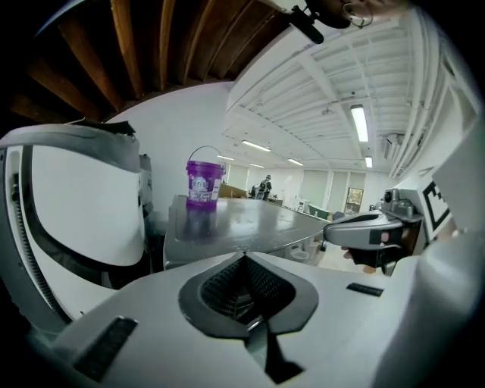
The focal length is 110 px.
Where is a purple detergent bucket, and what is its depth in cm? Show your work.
Pixel: (206, 176)
Edge pixels: (189, 177), (221, 177)
Size in the image = 221 - 189 = 32 px
Physical size ≈ 12.8 cm
Depth = focal length * physical size / size in the image = 110 * 12.8 / 32 = 44.0 cm
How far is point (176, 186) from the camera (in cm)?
137.4
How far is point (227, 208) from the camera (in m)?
0.48
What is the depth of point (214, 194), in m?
0.46
